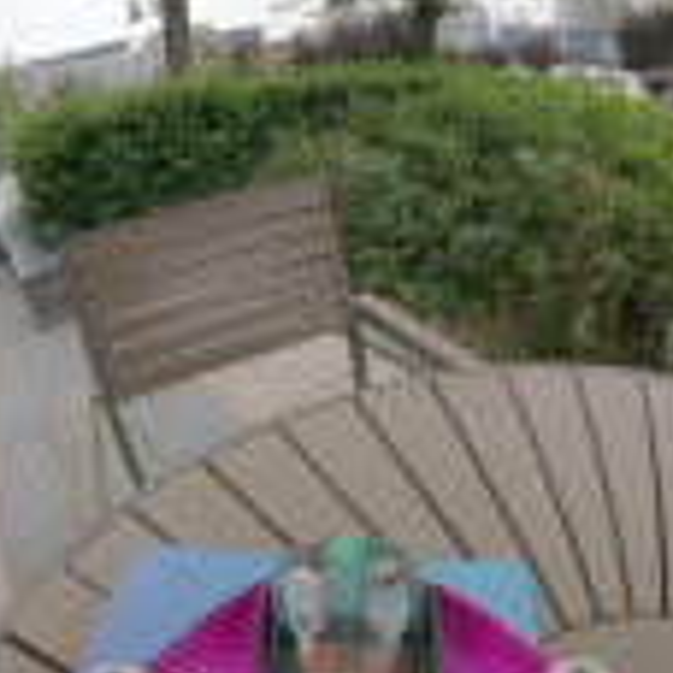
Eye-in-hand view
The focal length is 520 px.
Compute the norm of the vector from the point at (540, 628) to the point at (85, 268). (Unit: cm) Reply in plain English.
=> Measured in 3D, the distance from the point at (540, 628) to the point at (85, 268) is 80 centimetres.
Figure out whether the point at (221, 162) or the point at (85, 268) is nearer the camera. Reply in plain English.
=> Between the point at (85, 268) and the point at (221, 162), the one that comes first in depth is the point at (85, 268).
Please tell me the depth of the point at (540, 628) as seen from the camera. (Unit: cm) Reply in plain English.
=> The distance between the camera and the point at (540, 628) comes out to 24 centimetres.
Which is at a greater distance from the camera, the point at (215, 32) or the point at (26, 91)? Reply in plain English.
=> Measured from the camera, the farther of the point at (215, 32) and the point at (26, 91) is the point at (215, 32).
Please tell me the depth of the point at (363, 8) as seen from the camera. (Unit: cm) Reply in plain English.
=> The distance between the lens and the point at (363, 8) is 530 centimetres.
What is the true 3D distance from the point at (221, 162) to the point at (363, 8), in cm? Reply in plain English.
=> The point at (363, 8) lies at a distance from the point at (221, 162) of about 369 centimetres.
Estimate how far from the lens the point at (575, 599) is. (Unit: cm) Reply in plain English.
=> The distance between the camera and the point at (575, 599) comes out to 26 centimetres.
